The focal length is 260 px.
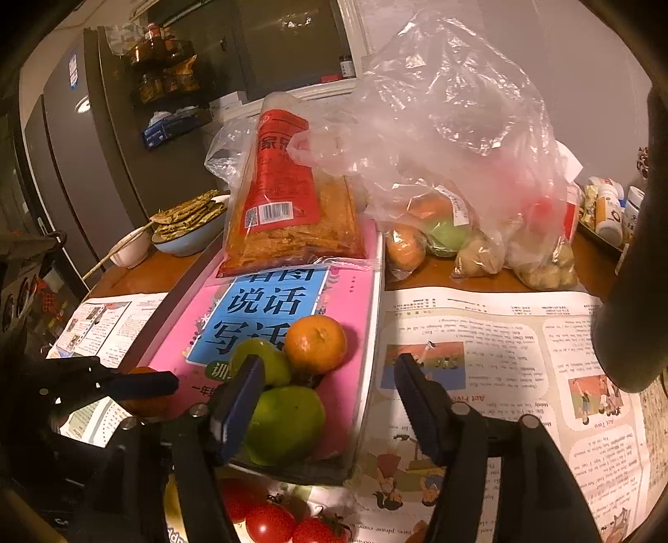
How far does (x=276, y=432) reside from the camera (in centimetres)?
11.5

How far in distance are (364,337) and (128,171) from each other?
1.050 meters

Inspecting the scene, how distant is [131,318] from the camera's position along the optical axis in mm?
300

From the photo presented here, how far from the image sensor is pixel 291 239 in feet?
0.860

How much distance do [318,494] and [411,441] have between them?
0.221 ft

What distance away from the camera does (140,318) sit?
0.970 feet

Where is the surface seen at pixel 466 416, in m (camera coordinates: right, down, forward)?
(0.043, 0.039, 0.066)

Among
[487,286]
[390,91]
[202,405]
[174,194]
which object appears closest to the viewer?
[202,405]

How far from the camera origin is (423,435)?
0.237ft

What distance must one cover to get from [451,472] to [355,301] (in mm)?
187

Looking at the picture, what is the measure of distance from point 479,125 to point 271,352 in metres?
0.224

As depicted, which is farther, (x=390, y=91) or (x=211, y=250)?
(x=211, y=250)

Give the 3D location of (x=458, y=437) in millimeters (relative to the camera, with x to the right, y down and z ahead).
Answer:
(38, 43, 61)

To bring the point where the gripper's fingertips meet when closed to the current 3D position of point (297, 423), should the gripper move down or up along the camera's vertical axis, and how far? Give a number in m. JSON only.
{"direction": "down", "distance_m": 0.031}

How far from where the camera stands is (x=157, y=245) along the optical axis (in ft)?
1.242

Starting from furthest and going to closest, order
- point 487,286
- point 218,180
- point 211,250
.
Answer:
point 218,180 → point 211,250 → point 487,286

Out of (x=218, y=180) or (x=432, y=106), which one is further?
(x=218, y=180)

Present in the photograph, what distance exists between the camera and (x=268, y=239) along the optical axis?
268 mm

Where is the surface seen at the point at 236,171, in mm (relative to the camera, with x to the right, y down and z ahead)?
(-169, -214, 398)

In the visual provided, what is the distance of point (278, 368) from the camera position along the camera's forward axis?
0.491 feet

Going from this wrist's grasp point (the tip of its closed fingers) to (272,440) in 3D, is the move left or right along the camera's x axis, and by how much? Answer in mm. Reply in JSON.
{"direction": "left", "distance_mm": 31}

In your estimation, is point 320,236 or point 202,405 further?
point 320,236

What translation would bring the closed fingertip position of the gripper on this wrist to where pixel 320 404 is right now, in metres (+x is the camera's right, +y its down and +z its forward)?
(-0.008, 0.027, 0.006)

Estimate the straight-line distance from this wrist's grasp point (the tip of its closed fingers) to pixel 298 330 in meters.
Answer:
0.047

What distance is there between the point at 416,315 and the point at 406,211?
0.326 feet

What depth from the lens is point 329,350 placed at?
0.534 ft

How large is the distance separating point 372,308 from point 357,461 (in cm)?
14.0
